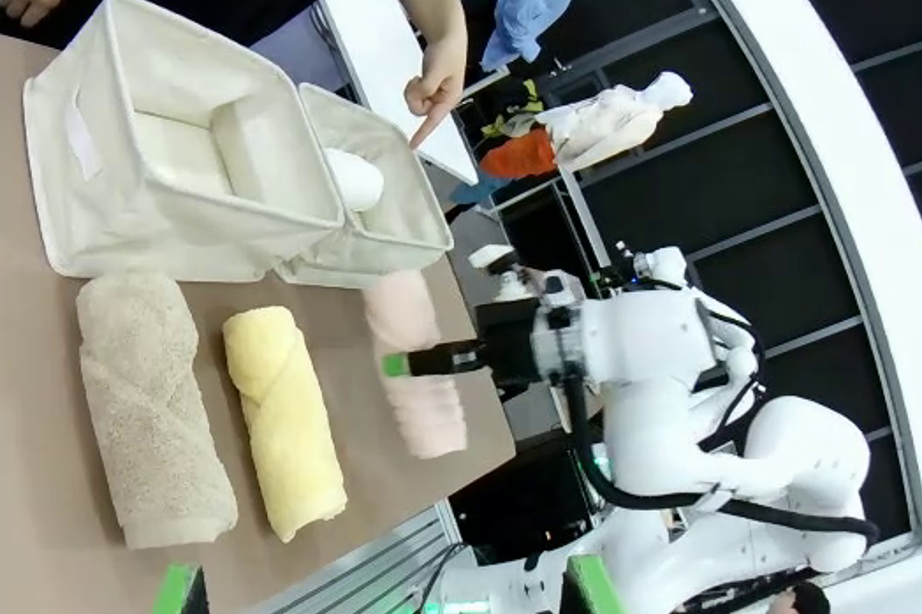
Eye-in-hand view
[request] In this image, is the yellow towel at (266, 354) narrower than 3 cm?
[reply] No.
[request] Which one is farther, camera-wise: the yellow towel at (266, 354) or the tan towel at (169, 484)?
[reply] The yellow towel.
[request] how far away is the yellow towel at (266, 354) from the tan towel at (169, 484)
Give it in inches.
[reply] 7.7 in.
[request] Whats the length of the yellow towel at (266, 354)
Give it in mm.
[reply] 204 mm.
